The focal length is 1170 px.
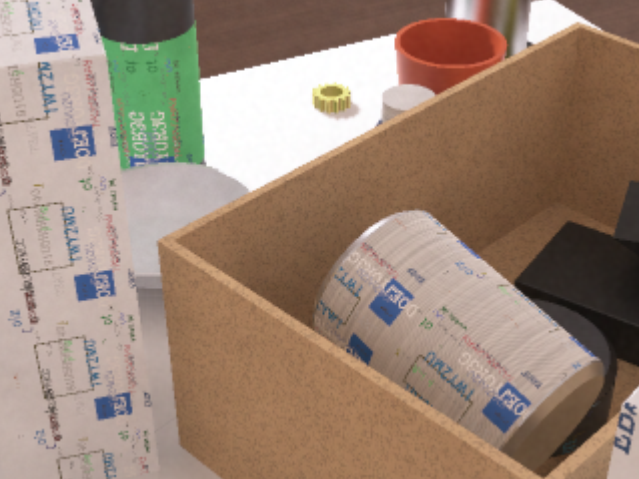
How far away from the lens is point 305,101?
835 mm

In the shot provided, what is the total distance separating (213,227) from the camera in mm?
504

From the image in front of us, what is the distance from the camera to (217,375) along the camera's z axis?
0.501m

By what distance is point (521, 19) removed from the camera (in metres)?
0.773

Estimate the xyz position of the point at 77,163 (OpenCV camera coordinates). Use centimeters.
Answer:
(-9.1, -2.9, 44.2)

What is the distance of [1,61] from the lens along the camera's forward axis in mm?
418

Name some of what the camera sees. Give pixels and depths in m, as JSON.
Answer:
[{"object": "gear", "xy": [331, 97], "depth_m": 0.819}, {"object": "bottle", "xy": [149, 39], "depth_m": 0.671}]

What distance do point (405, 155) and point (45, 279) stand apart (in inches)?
7.89

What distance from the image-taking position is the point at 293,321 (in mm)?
445

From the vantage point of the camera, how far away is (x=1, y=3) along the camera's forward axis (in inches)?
18.03

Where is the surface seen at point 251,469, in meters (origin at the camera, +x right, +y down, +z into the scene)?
(-0.030, 0.102, 0.516)

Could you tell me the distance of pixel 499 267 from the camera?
66.7cm
